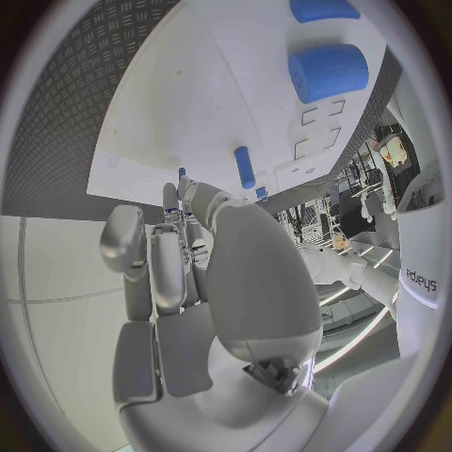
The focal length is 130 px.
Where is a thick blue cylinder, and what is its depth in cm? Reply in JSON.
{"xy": [242, 157], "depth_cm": 13.2}
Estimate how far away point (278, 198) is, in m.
0.431
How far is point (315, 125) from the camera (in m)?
0.106
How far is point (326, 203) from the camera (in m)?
2.841
